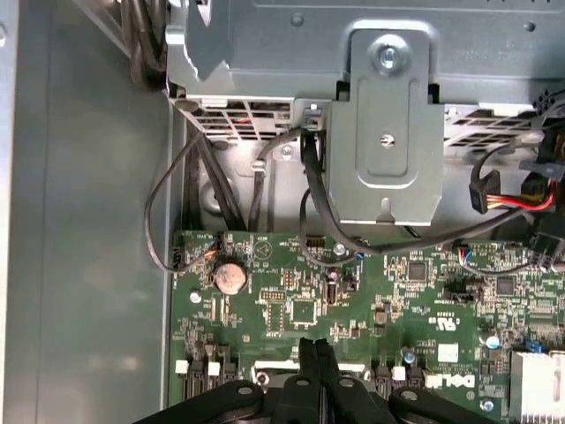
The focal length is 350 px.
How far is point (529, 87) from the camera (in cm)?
15.0
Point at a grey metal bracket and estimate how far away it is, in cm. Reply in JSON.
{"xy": [385, 143], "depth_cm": 15.0}
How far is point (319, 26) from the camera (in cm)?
15.1
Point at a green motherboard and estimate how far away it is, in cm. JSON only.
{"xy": [410, 320], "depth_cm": 23.2}
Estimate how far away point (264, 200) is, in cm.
25.0
